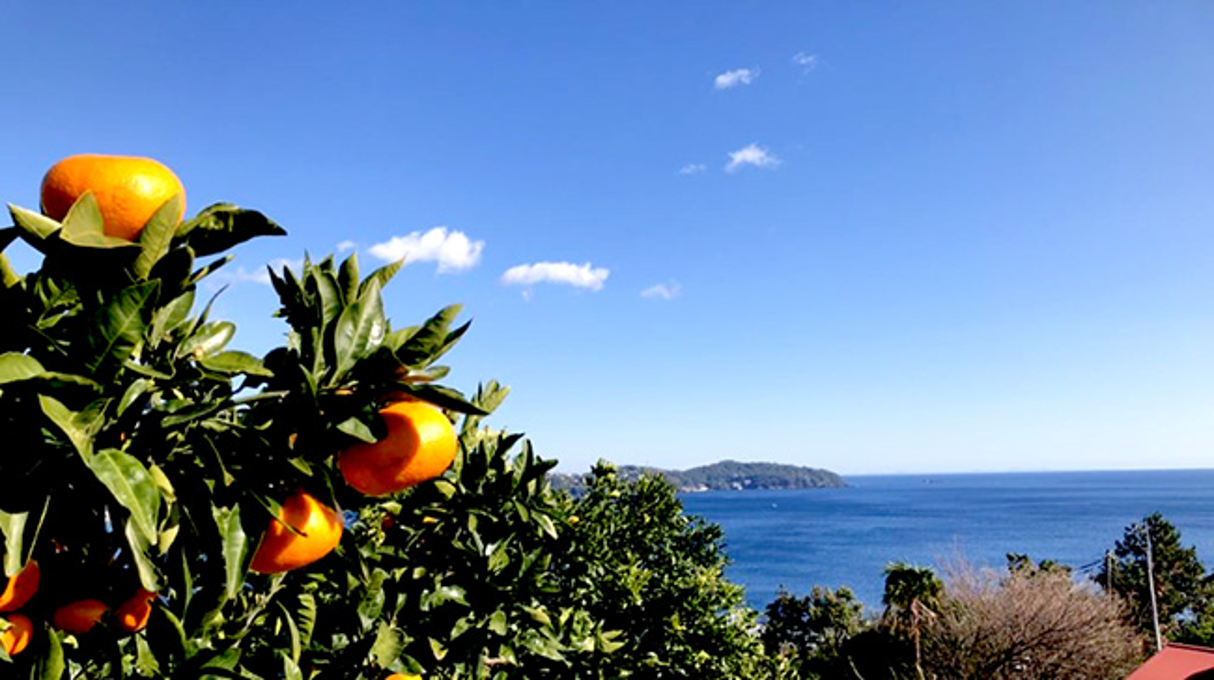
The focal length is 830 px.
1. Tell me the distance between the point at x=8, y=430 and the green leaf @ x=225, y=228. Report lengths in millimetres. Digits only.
131
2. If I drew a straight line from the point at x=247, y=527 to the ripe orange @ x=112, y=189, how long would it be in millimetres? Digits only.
180
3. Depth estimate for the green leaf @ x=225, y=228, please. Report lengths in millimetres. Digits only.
422
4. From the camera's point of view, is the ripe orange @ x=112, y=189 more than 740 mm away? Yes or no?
No.
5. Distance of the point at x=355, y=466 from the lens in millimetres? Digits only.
463
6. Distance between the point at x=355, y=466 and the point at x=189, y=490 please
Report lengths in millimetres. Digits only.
84
